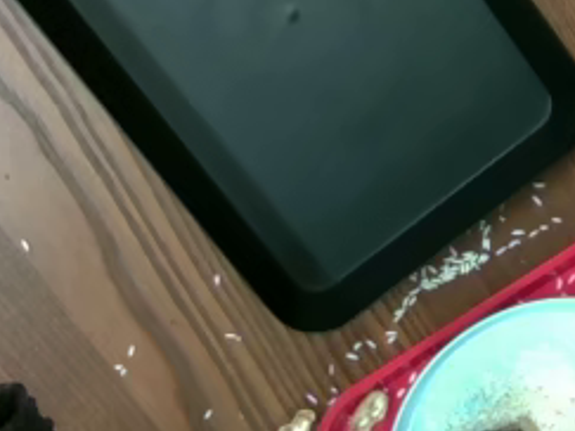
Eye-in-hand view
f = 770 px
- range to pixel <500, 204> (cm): 39.7
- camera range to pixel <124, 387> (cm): 43.2
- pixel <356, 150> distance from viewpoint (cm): 39.8
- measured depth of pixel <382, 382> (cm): 41.8
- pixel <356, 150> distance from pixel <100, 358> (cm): 17.3
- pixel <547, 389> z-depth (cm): 41.1
